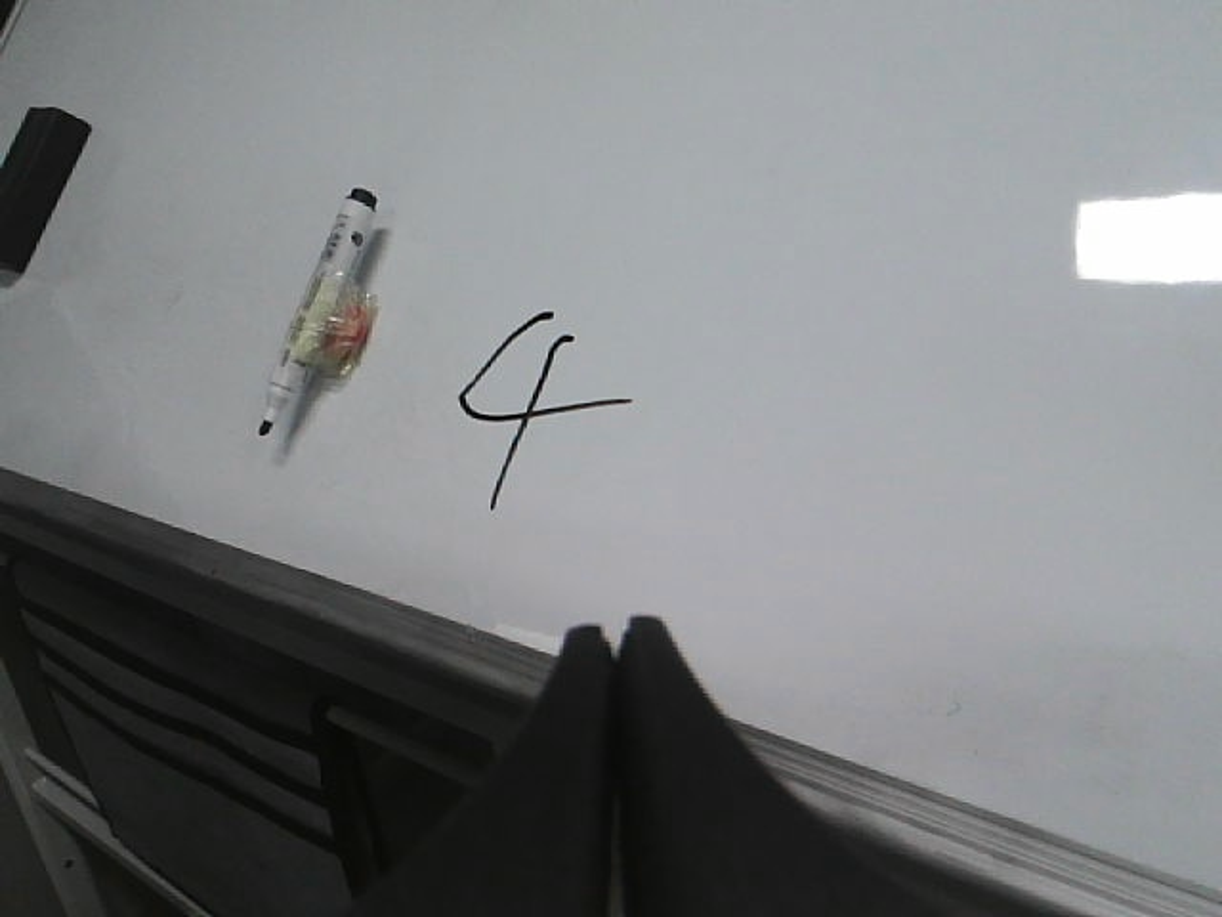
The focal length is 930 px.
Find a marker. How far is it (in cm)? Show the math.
Position in the image: (350, 234)
Opposite edges: (264, 434), (367, 191)
Span in pixels = √((367 − 264)² + (434 − 191)²) = 264 px
True span ≈ 13.2 cm
Distance = focal length × true span / span in pixels = 930 × 13.2 / 264 = 46.5 cm
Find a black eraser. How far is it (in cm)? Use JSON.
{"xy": [48, 144], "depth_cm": 69.4}
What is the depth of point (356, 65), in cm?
54.4
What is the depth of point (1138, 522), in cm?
26.4
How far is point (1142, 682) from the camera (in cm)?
25.1
